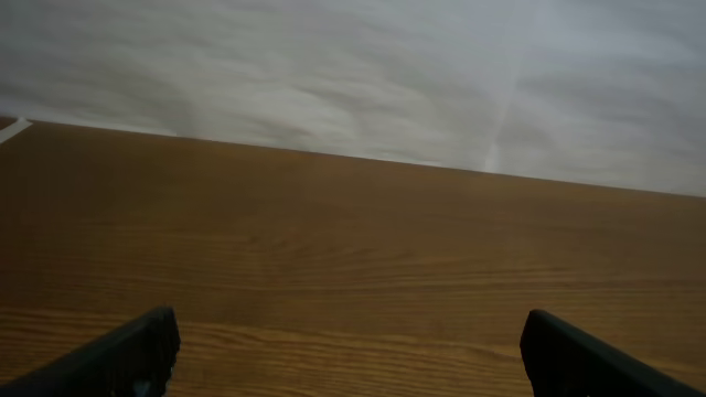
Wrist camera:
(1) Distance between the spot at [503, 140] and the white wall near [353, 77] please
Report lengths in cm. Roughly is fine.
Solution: 29 cm
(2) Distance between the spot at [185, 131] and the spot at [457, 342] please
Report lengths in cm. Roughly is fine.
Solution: 56 cm
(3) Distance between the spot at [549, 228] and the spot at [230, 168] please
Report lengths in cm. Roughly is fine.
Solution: 49 cm
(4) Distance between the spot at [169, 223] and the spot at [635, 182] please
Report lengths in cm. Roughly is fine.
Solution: 80 cm
